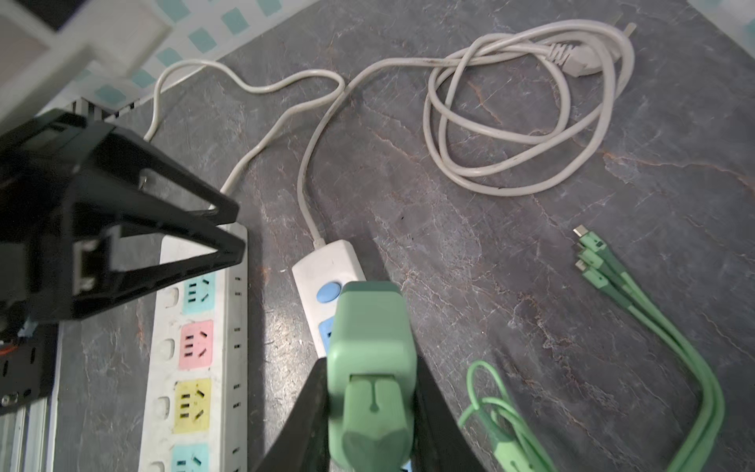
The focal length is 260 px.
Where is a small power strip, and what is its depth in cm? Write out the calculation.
Location: (195, 404)
Endpoints: (150, 360), (247, 361)
Span in the image = √((247 - 150)² + (361 - 360)²) = 97 px
Real span ≈ 8.3 cm
Distance = focal length × real span / span in the image = 260 × 8.3 / 97 = 22.2 cm
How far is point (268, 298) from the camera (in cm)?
25.2
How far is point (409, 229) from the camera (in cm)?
23.7
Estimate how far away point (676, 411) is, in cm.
16.5
